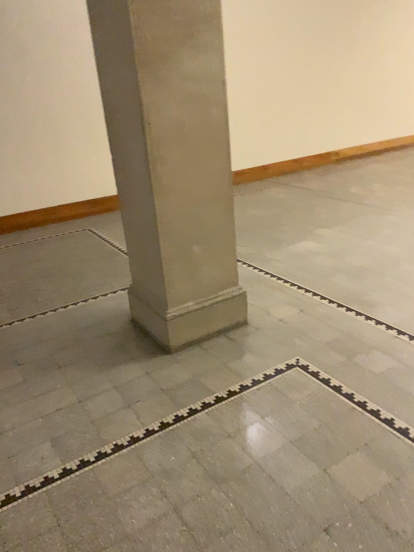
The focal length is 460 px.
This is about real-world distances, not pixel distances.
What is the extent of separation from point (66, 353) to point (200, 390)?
0.98 meters

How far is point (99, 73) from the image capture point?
260 cm

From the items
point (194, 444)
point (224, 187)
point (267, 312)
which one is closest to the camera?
point (194, 444)

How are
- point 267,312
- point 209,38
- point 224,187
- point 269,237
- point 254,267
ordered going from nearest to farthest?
point 209,38
point 224,187
point 267,312
point 254,267
point 269,237

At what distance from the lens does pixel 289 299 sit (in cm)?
337

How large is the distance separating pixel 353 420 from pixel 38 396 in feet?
5.44

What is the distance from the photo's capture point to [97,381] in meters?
2.62

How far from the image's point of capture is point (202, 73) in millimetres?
2461

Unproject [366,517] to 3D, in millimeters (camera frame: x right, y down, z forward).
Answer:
(588, 907, 1676)

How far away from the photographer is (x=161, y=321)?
281 centimetres

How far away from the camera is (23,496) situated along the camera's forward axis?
6.23 ft

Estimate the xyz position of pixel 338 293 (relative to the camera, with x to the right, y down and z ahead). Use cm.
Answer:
(98, 17, 339)

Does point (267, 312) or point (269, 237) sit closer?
point (267, 312)

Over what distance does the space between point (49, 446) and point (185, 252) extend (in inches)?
49.8

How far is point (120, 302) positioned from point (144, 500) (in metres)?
1.95

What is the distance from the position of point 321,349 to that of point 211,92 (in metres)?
1.61

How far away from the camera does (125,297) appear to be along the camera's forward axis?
12.1 ft

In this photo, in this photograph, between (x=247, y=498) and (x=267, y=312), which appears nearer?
(x=247, y=498)

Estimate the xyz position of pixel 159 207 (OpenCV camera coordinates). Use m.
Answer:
(-0.26, -0.35, 2.57)

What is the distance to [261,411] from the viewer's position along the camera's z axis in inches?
89.4

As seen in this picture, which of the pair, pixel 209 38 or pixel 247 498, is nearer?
pixel 247 498

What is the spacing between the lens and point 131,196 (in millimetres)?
2699

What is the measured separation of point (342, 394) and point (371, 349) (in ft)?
1.60
